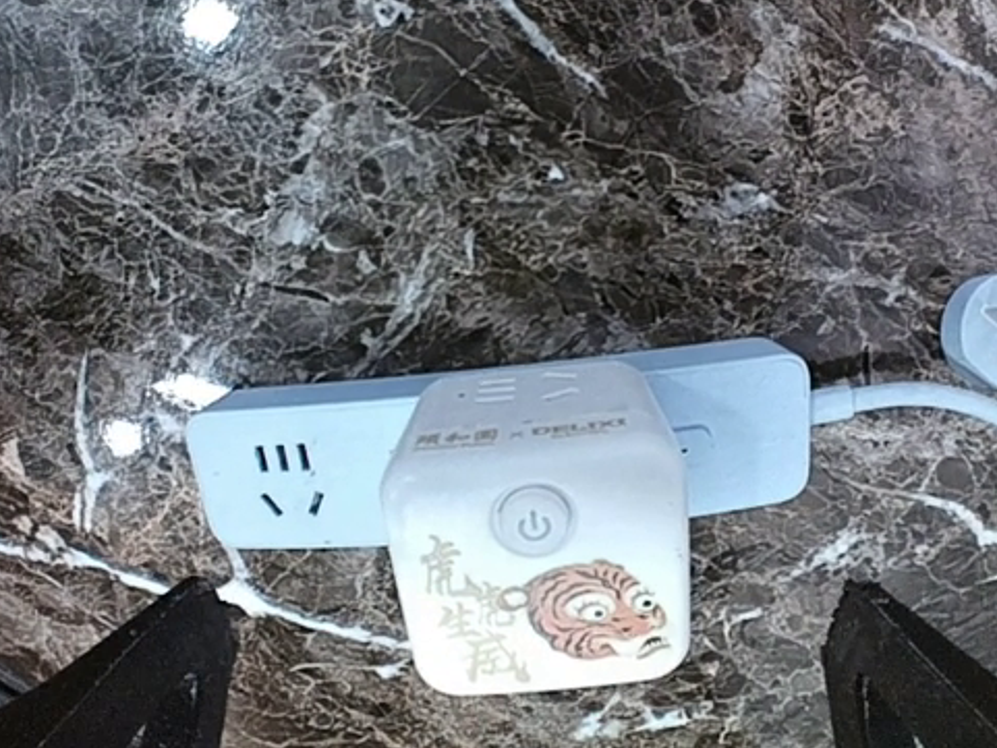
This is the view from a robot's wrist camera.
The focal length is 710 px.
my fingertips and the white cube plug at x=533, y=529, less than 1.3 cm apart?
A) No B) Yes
A
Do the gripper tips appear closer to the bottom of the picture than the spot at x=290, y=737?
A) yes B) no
B
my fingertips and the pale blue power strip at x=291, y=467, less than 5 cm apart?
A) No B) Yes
A
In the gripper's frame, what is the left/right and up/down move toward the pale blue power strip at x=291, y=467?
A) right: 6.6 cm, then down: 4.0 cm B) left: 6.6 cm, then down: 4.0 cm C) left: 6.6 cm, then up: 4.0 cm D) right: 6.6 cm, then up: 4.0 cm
B
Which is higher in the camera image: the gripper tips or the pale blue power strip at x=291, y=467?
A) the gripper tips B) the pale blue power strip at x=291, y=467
B
